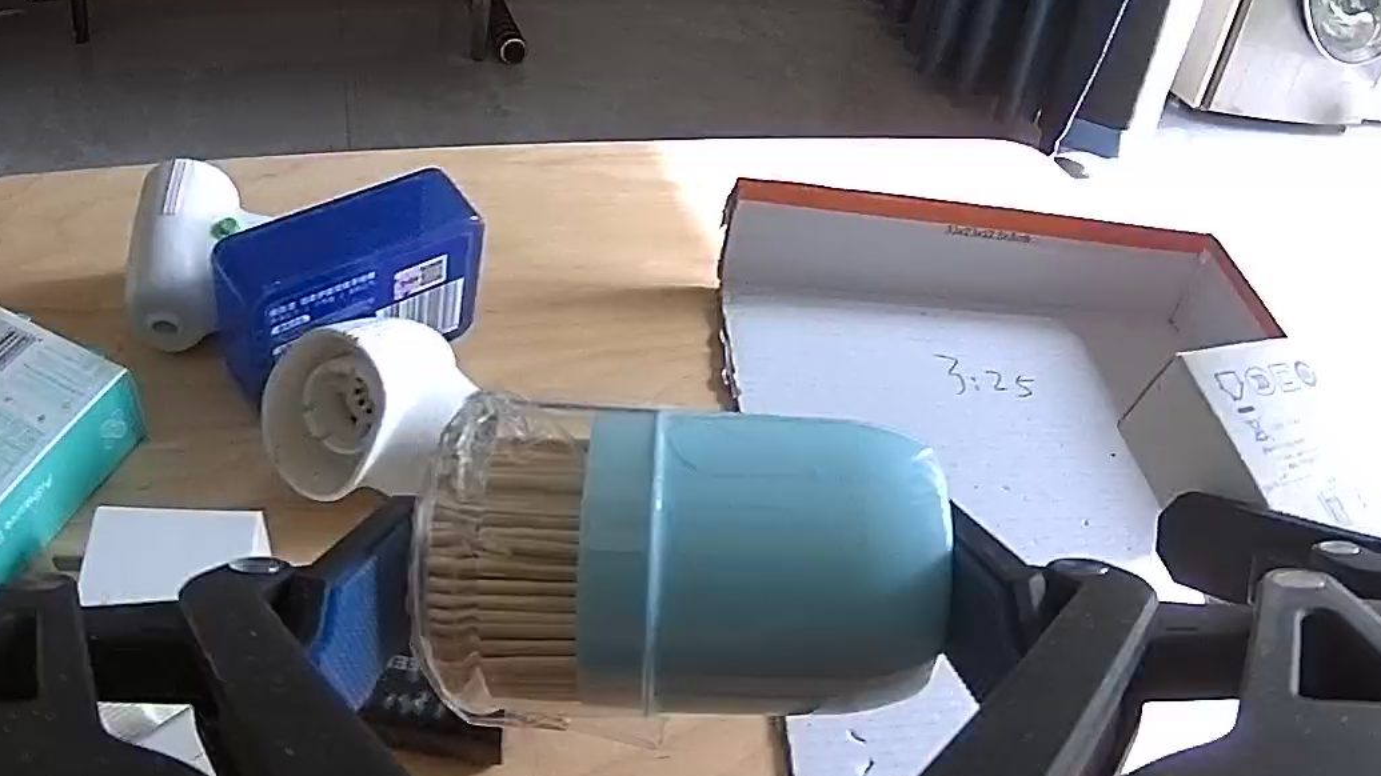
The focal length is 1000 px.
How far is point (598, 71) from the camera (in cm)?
141.4
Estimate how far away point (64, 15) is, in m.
1.34
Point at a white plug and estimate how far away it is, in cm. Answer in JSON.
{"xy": [363, 412], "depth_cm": 27.7}
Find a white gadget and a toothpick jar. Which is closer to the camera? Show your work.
White gadget: pixel (176, 252), depth ≈ 30.9 cm
Toothpick jar: pixel (697, 559), depth ≈ 11.1 cm
Comparison: 11.1 < 30.9
Closer: toothpick jar
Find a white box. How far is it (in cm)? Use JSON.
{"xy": [1264, 426], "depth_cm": 16.2}
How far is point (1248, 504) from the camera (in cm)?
15.3
